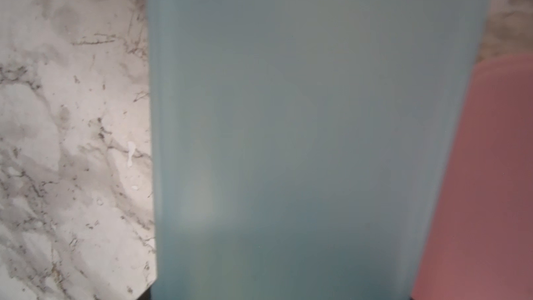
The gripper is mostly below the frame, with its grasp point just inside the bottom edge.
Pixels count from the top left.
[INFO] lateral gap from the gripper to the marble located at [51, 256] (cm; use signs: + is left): 17.2
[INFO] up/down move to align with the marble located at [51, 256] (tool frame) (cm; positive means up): -5.4
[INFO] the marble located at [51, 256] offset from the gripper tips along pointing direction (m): 0.058
